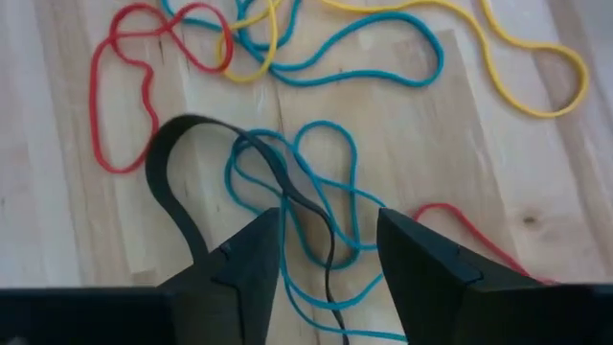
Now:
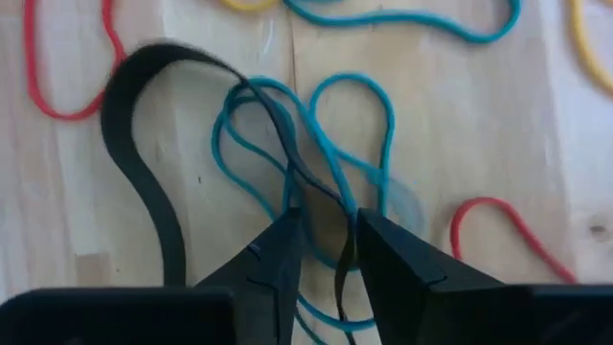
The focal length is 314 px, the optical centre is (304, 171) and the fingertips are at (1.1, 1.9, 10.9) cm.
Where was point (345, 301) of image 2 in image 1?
[333, 289]
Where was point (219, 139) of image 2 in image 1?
[230, 177]
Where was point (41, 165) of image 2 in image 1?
[104, 207]
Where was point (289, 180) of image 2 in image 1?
[284, 203]
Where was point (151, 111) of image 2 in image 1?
[181, 161]
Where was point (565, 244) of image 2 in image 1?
[504, 235]
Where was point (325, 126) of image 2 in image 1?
[307, 160]
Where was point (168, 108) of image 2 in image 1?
[192, 158]
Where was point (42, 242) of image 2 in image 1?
[107, 263]
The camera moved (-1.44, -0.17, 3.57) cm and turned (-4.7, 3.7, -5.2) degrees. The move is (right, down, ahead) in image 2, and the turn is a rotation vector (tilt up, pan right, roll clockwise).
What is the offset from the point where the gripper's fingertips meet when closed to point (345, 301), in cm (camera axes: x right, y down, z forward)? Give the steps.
Same point in image 1: (333, 289)
Lens distortion: small
Without the rotation = (333, 289) rotated by (4.7, -3.7, 5.2) degrees = (303, 261)
Disparity in x = 303 − 345 = -42 px
Pixels from centre = 303 − 304 = -1 px
Depth = (focal length × move right − pixels from centre × move ahead) / disparity = (314 × (-1.44) − (-1) × 3.57) / (-42) = (-452.16 − (-3.57)) / (-42) = -448.59 / (-42) = 10.7 cm
Right of the camera = (x − centre x) × depth / focal length = (345 − 304) × 10.7 / 314 = 1.4 cm
Down from the camera = (y − centre y) × depth / focal length = (301 − 171) × 10.7 / 314 = 4.4 cm
From the fingertips = (right, down, depth) − fingertips = (1.4, 4.4, 10.7) − (1.1, 1.9, 10.9) = (0.3, 2.5, -0.2) cm
If I closed now, would that point be between the fingertips? no
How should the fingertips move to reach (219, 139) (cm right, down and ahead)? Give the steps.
Same point in image 1: (230, 177)
Lens distortion: small
Without the rotation = (230, 177) rotated by (4.7, -3.7, 5.2) degrees = (209, 143)
Disparity in x = 209 − 219 = -10 px
Pixels from centre = 209 − 304 = -95 px
Depth = (focal length × move right − pixels from centre × move ahead) / disparity = (314 × (-1.44) − (-95) × 3.57) / (-10) = (-452.16 − (-339.15)) / (-10) = -113.01 / (-10) = 11.3 cm
Right of the camera = (x − centre x) × depth / focal length = (219 − 304) × 11.3 / 314 = -3.1 cm
Down from the camera = (y − centre y) × depth / focal length = (139 − 171) × 11.3 / 314 = -1.2 cm
From the fingertips = (right, down, depth) − fingertips = (-3.1, -1.2, 11.3) − (1.1, 1.9, 10.9) = (-4.2, -3.1, 0.4) cm
If I closed now, would that point be between the fingertips? no
